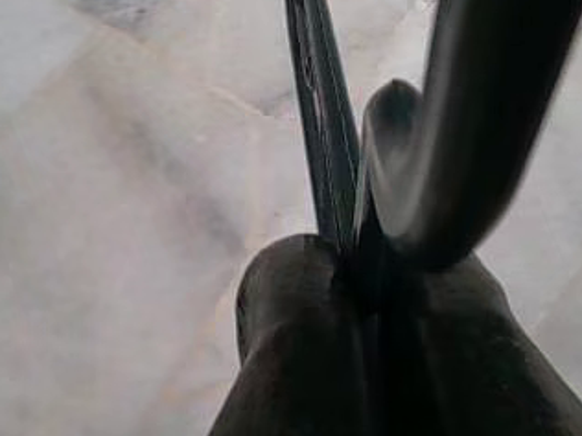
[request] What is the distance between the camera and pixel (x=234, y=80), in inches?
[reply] 28.1
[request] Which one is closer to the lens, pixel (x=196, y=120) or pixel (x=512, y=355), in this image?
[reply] pixel (x=512, y=355)
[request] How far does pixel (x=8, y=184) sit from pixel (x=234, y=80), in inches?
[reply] 9.2
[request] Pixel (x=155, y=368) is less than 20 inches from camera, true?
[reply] no
